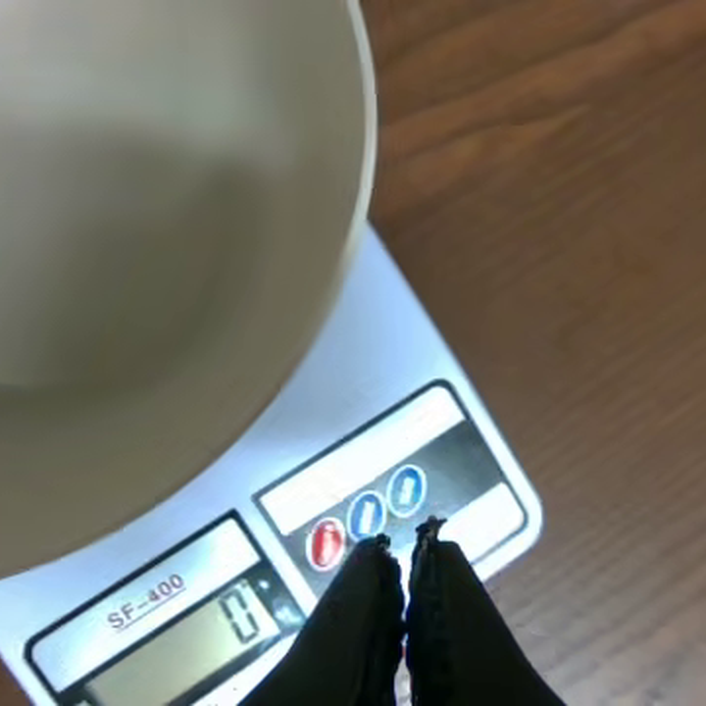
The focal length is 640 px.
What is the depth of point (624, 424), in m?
0.224
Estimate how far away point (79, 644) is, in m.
0.175
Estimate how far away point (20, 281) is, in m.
0.171
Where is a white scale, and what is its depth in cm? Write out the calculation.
Pixel: (155, 620)
Opposite edges: (12, 670), (468, 379)
Apparent span = √((468 − 12)² + (670 − 379)²) = 541 px
Actual span ≈ 15.1 cm
Depth = focal length × actual span / apparent span = 640 × 15.1 / 541 = 17.9 cm
